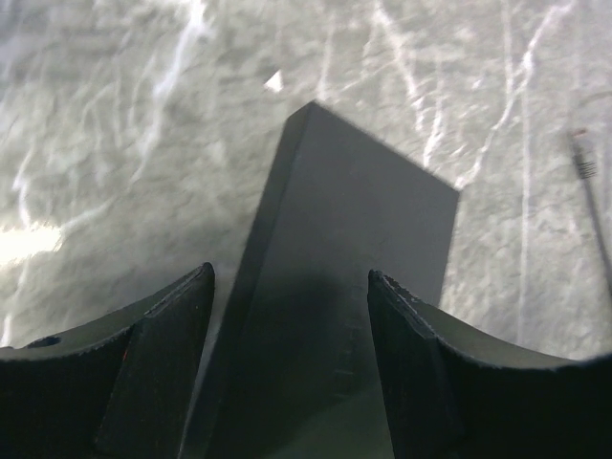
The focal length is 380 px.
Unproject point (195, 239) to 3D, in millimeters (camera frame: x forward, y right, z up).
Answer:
(154, -45, -3)

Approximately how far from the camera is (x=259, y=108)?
0.173m

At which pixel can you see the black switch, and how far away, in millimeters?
(354, 239), 160 millimeters

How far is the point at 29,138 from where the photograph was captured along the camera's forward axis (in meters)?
0.128

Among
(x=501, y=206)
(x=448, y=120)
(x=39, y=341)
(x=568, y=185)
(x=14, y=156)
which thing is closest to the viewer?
(x=39, y=341)

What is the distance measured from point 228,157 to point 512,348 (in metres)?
0.129

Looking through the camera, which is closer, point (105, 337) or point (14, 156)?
point (105, 337)

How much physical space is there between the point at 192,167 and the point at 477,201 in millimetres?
187

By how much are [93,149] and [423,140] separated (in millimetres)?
177

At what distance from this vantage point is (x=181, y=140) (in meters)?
0.154

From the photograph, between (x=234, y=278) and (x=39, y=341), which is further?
(x=234, y=278)

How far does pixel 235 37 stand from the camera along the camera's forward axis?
0.556 ft

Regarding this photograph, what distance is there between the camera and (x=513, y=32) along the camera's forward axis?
11.31 inches

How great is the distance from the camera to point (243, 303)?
0.141 meters

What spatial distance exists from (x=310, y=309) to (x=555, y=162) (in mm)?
272

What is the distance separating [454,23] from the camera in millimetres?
251

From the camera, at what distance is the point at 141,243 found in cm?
14.3

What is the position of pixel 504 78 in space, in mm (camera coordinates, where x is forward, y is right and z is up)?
(276, 149, 114)
